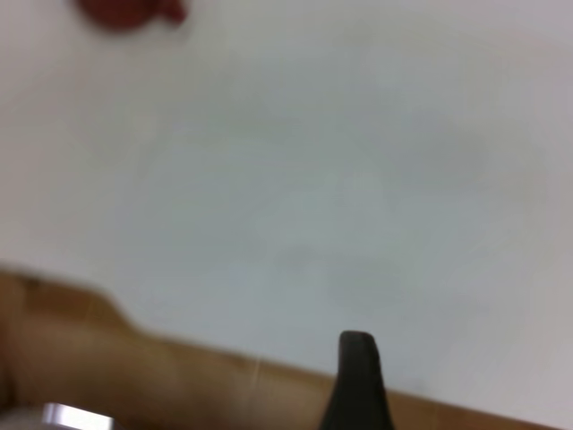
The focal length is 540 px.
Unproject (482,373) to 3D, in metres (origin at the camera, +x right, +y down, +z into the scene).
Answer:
(0.166, 0.127, 0.455)

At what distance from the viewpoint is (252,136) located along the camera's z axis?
19.96 inches

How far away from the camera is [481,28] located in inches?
20.99

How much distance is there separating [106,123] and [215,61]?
11.8cm

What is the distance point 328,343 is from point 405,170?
0.562 ft

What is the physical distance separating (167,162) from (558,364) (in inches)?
14.95

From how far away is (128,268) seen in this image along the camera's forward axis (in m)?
0.48

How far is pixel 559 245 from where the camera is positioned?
1.587 feet

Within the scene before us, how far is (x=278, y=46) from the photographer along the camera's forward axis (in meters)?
0.53

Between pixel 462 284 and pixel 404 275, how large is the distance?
0.05 m

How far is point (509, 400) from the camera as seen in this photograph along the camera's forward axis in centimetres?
45.0

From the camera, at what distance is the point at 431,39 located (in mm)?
530

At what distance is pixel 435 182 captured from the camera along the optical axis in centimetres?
49.7

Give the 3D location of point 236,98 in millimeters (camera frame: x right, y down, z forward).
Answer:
(-42, -114, 516)

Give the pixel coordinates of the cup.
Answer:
(129, 12)
